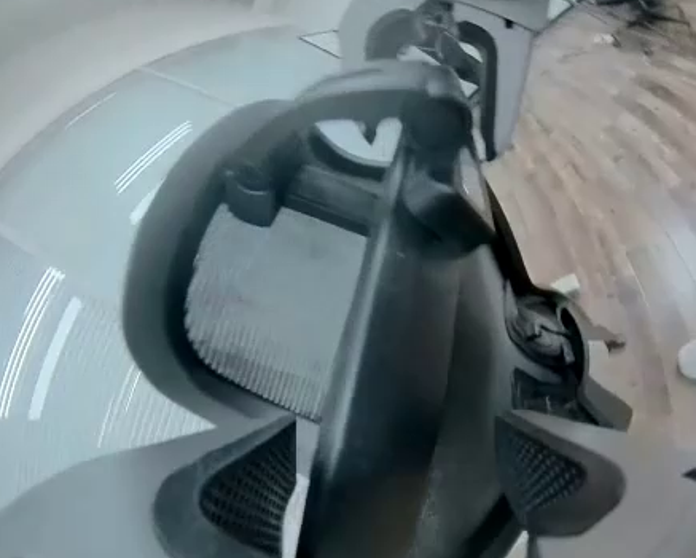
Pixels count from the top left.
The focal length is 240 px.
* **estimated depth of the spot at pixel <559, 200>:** 0.964 metres
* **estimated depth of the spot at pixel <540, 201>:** 1.088 metres
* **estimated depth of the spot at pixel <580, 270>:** 0.752 metres
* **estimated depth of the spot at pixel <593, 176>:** 0.792 metres
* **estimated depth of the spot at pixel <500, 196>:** 1.424 metres
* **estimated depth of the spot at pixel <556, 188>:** 1.000 metres
